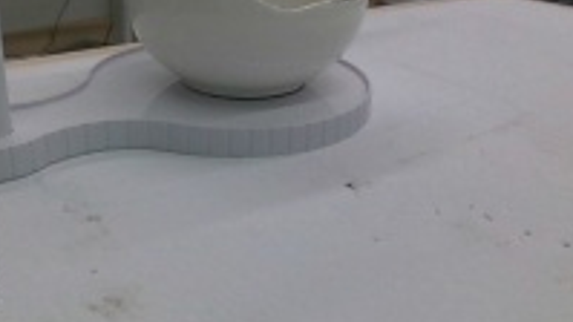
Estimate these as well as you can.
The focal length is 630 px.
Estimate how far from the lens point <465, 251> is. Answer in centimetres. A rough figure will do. It's about 25 centimetres away.
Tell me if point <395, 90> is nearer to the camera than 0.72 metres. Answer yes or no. yes
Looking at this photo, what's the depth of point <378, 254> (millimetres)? Point <378, 254> sits about 241 millimetres away.
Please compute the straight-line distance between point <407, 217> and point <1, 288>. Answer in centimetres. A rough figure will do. Just about 16 centimetres.
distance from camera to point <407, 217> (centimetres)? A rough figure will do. I'd estimate 27 centimetres.
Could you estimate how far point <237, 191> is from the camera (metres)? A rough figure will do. I'd say 0.28 metres.
